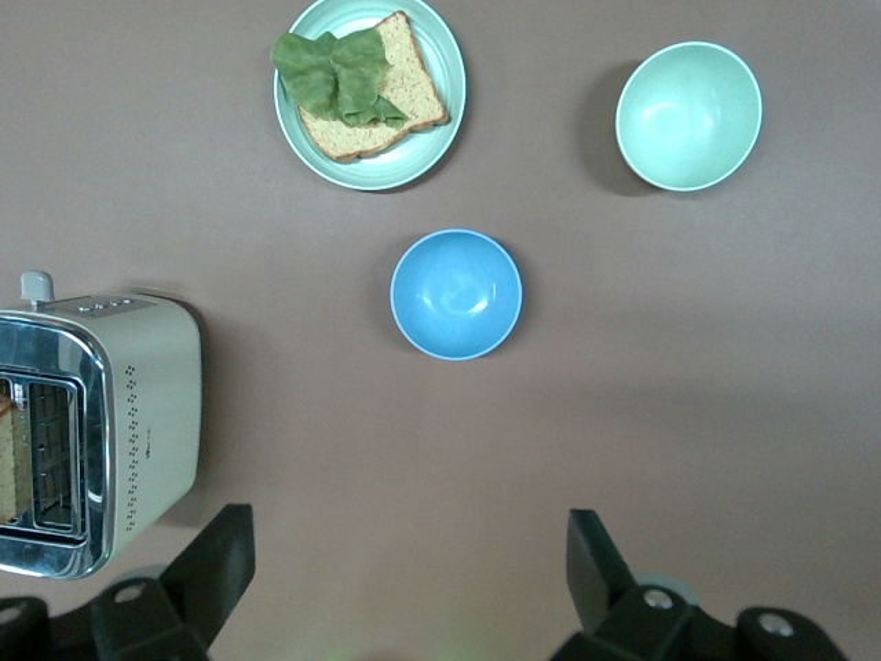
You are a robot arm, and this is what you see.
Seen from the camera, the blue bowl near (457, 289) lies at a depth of 58.8 cm.
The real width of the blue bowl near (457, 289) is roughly 13.4 cm.
